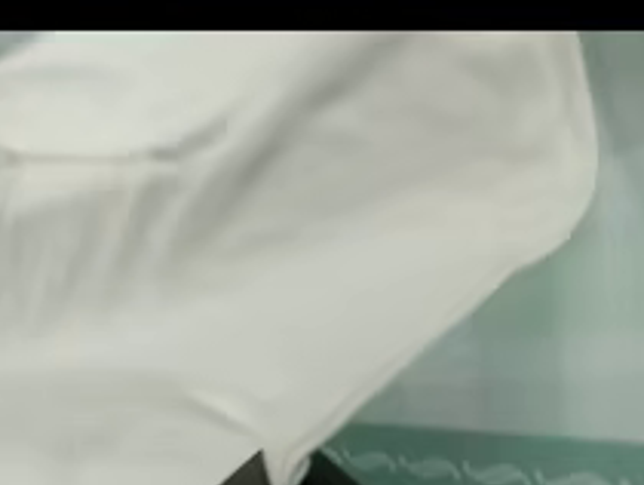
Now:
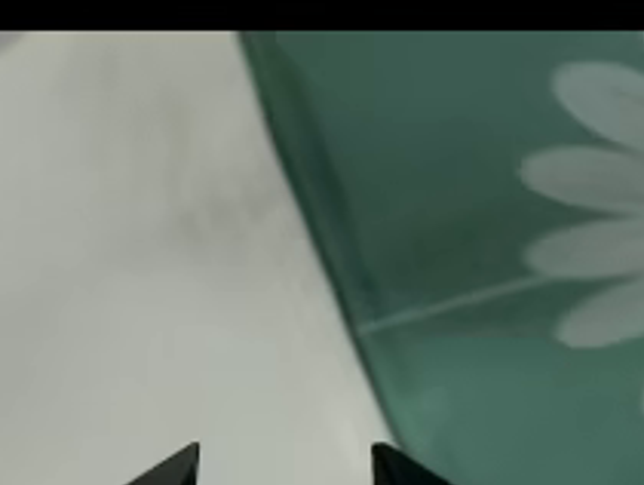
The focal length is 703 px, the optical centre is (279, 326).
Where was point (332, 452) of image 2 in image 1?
out of view
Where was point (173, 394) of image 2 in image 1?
out of view
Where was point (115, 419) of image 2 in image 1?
out of view
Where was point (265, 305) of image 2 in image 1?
out of view
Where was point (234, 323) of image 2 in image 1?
out of view
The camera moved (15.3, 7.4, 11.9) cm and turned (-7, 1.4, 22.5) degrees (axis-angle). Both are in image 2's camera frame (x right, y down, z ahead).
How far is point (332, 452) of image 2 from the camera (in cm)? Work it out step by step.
In image 1: out of view, so can't triangulate
Estimated depth ~ 24.2 cm
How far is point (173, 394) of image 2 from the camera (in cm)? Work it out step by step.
In image 1: out of view, so can't triangulate
Estimated depth ~ 27.4 cm
